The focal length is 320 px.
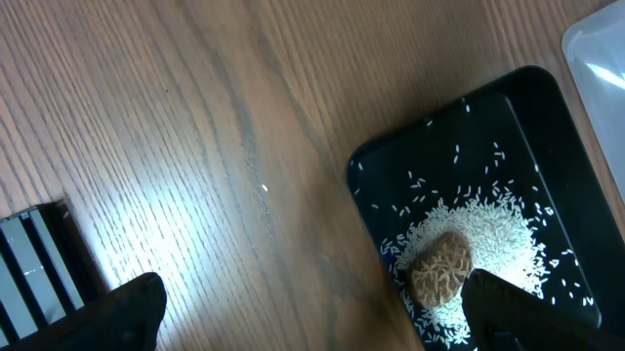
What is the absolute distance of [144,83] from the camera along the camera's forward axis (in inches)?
9.62

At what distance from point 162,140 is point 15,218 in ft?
0.354

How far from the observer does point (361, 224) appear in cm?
26.8

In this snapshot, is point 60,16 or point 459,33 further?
point 459,33

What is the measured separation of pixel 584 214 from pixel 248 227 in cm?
28.6

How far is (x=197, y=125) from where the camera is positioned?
0.250 m

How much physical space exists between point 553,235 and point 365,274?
180 mm

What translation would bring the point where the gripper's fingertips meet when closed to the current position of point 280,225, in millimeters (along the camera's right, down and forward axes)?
(-27, 7, 164)

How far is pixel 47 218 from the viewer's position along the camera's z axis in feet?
0.733

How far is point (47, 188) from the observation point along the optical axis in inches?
9.28

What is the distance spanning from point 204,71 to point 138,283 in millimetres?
205

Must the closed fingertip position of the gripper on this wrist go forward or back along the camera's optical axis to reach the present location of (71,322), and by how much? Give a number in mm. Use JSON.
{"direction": "back", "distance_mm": 33}

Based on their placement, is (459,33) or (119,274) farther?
(459,33)

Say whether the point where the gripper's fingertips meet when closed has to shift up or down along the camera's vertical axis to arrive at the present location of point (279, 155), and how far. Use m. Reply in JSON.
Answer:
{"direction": "up", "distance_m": 0.050}

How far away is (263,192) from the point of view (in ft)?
0.844

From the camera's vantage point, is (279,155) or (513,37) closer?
(279,155)

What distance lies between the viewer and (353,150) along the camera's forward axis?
26.6cm

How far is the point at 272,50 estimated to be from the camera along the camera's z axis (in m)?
0.256

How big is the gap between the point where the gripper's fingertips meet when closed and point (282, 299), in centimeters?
18.1

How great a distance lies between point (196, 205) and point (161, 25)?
0.469ft

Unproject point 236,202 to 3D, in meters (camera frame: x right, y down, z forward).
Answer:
(-0.063, 0.021, 0.255)

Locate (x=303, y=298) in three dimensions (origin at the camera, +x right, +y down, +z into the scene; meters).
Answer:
(-0.010, 0.102, 0.263)

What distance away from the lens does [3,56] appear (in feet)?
0.759

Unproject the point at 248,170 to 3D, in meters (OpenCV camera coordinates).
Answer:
(-0.054, -0.005, 0.256)

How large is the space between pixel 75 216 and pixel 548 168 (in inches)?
15.51
